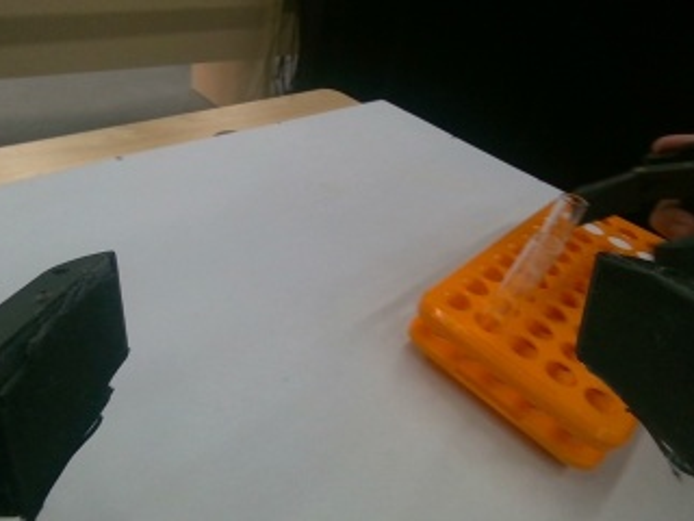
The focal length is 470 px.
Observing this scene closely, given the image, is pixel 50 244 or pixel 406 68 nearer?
pixel 50 244

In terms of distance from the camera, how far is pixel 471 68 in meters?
1.26

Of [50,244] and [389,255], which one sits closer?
[50,244]

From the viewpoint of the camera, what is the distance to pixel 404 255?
1.332 feet

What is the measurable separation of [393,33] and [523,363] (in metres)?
1.35

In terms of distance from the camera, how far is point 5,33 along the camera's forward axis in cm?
123.0

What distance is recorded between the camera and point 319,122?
0.58m

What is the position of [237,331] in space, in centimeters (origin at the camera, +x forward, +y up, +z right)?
(30.1, -4.6, -7.2)

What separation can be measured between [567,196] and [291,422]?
20.8 cm

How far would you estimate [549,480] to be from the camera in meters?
0.27

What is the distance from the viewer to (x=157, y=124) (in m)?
0.54

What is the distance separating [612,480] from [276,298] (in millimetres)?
229

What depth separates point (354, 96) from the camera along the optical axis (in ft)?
5.07

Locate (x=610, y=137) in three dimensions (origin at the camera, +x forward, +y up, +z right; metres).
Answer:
(1.077, 0.266, 0.568)

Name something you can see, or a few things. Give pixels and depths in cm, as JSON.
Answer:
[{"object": "orange rack", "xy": [517, 350], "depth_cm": 28.5}]

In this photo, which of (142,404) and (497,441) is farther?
(497,441)

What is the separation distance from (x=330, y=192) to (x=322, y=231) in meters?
0.07

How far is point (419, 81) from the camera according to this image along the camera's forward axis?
4.557 feet
